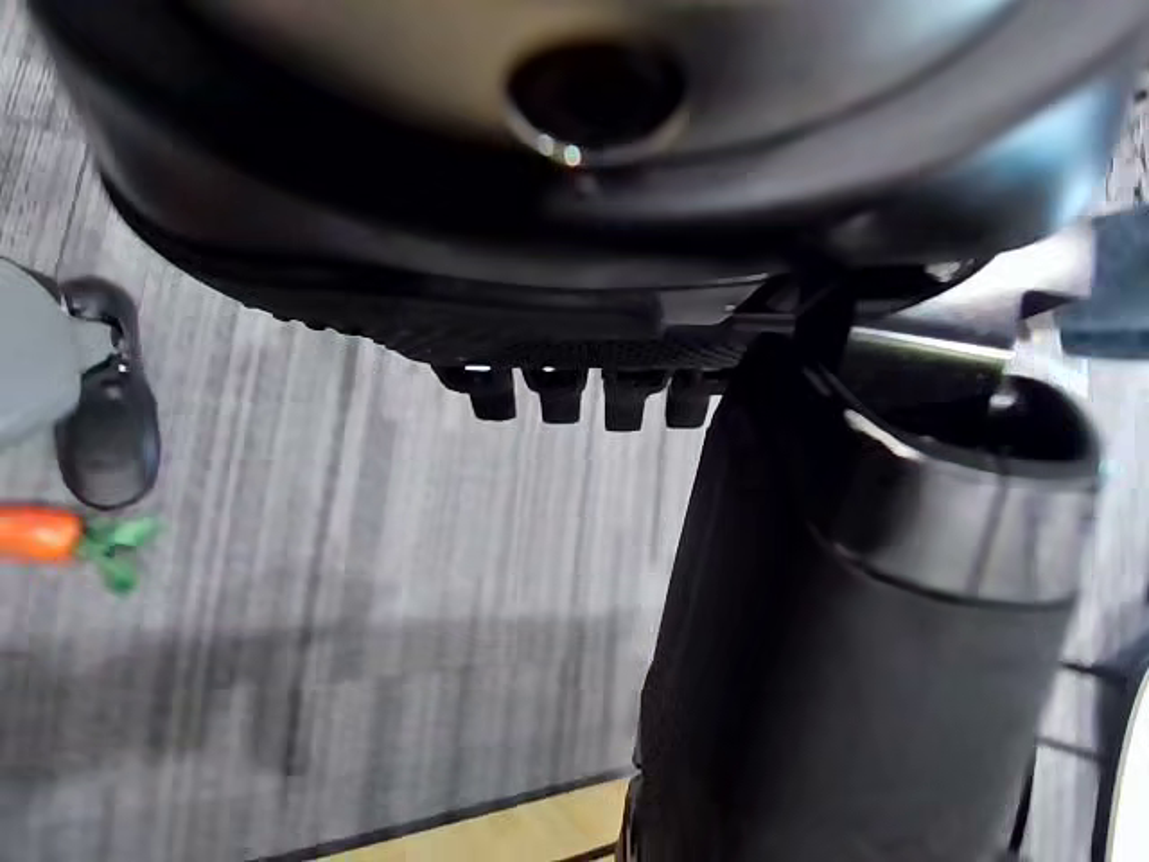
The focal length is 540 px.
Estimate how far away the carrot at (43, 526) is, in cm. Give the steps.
Actual size ≈ 5.2 cm
Opposite edges: (43, 503), (43, 562)
Size in the image = 562 − 503 = 59 px
Depth = focal length × actual size / size in the image = 540 × 5.2 / 59 = 47.6 cm
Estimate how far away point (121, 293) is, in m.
0.472
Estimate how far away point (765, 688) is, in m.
0.056
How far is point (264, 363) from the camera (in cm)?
53.3
